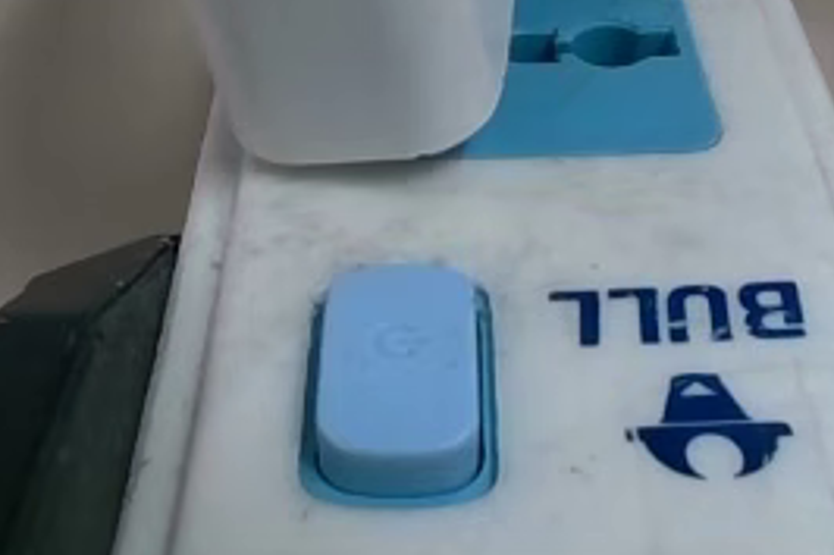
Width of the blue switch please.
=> around 1.2 centimeters
